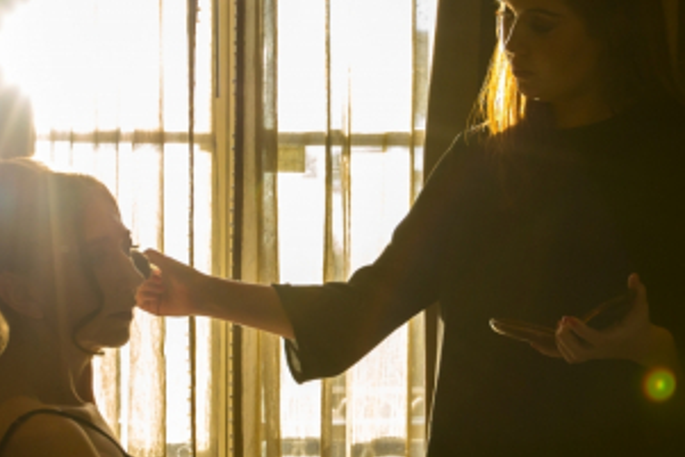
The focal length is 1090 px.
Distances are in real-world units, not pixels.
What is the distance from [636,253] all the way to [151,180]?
1.41 metres

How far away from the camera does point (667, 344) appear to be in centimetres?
127

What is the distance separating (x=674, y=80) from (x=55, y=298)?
85 centimetres

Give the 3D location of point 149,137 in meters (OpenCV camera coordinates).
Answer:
(-0.42, -0.20, 2.53)

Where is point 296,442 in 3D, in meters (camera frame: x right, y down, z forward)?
(-0.10, 0.48, 2.46)

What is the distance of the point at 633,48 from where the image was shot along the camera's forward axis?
143cm

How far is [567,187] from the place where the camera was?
1423 mm

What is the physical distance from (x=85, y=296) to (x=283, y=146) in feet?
3.62

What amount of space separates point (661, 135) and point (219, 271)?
1.35m

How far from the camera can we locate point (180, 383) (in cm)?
250

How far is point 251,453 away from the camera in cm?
247

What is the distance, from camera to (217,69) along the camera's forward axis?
255cm

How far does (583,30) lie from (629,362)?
17.2 inches

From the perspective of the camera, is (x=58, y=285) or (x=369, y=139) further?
(x=369, y=139)

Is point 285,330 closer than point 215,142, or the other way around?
point 285,330

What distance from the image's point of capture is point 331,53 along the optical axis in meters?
2.46

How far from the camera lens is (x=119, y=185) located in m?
2.54

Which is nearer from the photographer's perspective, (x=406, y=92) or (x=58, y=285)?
(x=58, y=285)

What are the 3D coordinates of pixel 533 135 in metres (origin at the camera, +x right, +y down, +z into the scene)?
(0.26, -0.13, 1.48)

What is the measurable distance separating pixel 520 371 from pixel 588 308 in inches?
4.7

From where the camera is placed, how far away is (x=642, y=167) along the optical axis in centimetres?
138
